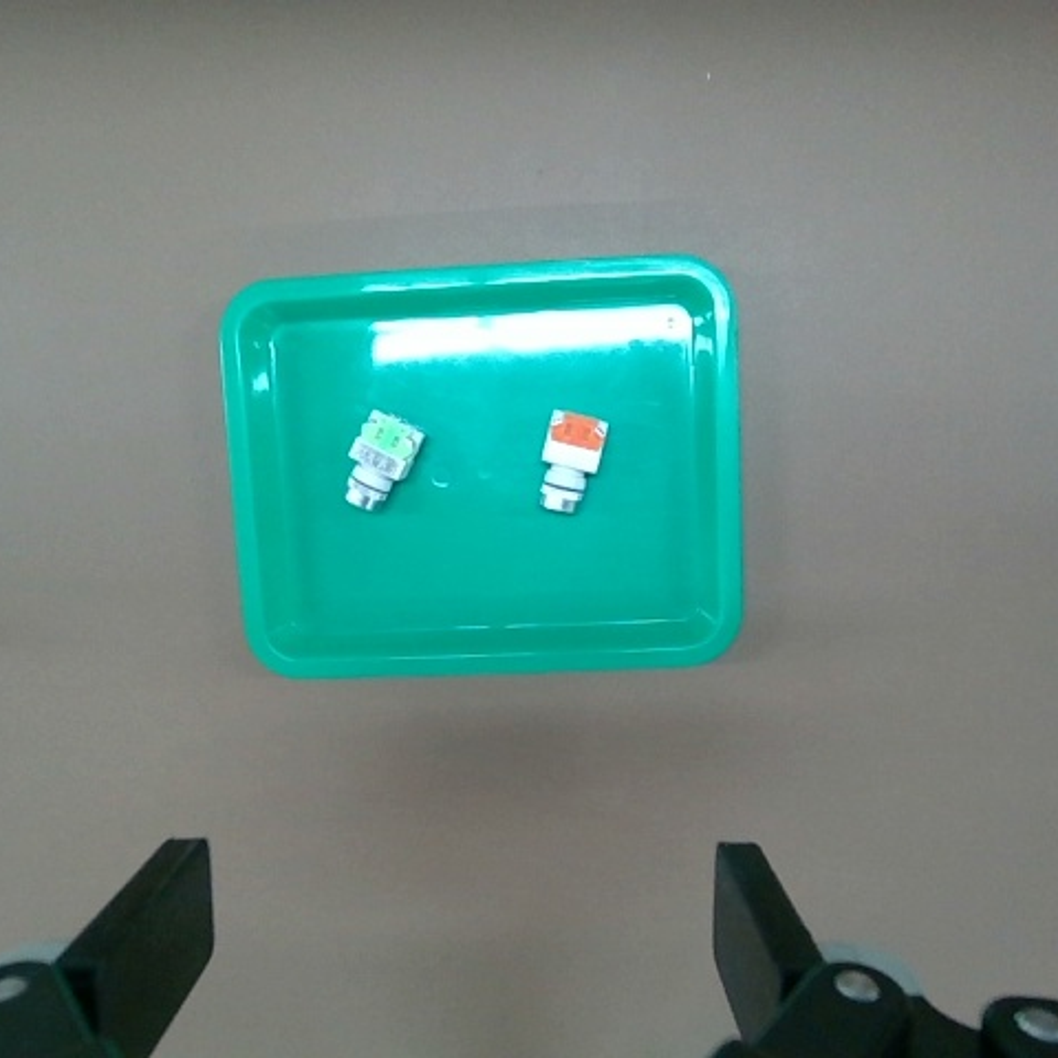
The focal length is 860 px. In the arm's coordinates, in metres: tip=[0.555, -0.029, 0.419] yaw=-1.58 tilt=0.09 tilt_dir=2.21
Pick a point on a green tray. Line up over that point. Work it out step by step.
Green tray: at (457, 578)
Where the gripper would land: (548, 542)
Offset right in the image ≈ -0.063 m
Offset up in the image ≈ -0.025 m
Image right, in the arm's axes = (cos(yaw), sin(yaw)) = (cos(-1.58), sin(-1.58)) = (-0.009, -1.000)
Image up, in the arm's axes = (-sin(yaw), cos(yaw)) = (1.000, -0.009)
Move = offset right × image right + offset up × image up = -0.063 × (-0.009, -1.000) + (-0.025) × (1.000, -0.009) = (-0.024, 0.063) m
New position = tip + move = (0.555, -0.029) + (-0.024, 0.063) = (0.531, 0.034) m
Length of the move = √((-0.024)² + 0.063²) = 0.067 m
Lined up already (within 0.02 m)? 0.067 ≥ 0.02, so no
